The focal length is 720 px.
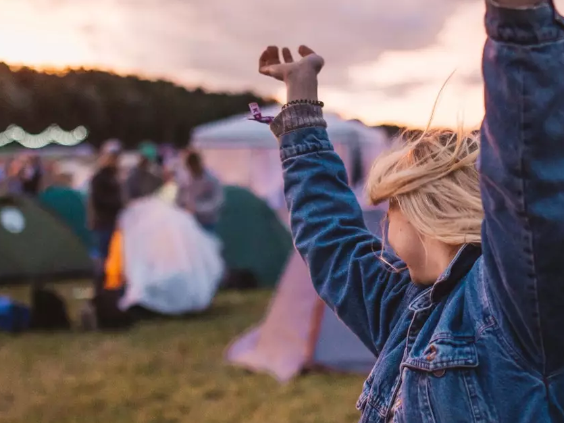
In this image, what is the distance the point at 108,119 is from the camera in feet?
252

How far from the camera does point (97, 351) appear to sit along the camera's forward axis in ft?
23.9

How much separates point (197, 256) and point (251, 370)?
2.79 metres

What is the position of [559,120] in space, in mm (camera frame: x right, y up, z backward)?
(390, 127, -1000)

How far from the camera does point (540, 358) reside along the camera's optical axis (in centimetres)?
117

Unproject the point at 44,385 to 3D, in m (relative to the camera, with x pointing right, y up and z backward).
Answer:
(-2.03, -1.50, -6.16)

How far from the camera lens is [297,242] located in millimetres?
1712

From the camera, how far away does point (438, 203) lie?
1.42 m

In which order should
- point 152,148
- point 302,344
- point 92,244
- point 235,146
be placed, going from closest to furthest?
point 302,344 → point 92,244 → point 235,146 → point 152,148

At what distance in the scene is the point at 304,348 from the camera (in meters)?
6.20

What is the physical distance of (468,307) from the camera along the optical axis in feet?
4.23

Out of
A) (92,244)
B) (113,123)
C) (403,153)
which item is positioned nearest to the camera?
(403,153)

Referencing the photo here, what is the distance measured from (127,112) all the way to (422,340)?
261ft

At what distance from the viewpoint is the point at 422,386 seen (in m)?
1.28

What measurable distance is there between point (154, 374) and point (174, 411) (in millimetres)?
1034

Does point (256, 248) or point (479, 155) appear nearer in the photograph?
point (479, 155)

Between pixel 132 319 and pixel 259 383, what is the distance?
2958 millimetres

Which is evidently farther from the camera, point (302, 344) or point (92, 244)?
point (92, 244)

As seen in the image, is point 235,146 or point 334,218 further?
point 235,146

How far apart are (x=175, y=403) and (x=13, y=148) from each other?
61.9m

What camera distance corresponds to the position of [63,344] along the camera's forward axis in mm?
7592

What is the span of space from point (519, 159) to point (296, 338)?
5.43m

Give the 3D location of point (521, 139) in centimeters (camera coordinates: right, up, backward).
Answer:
(34, 10, -101)
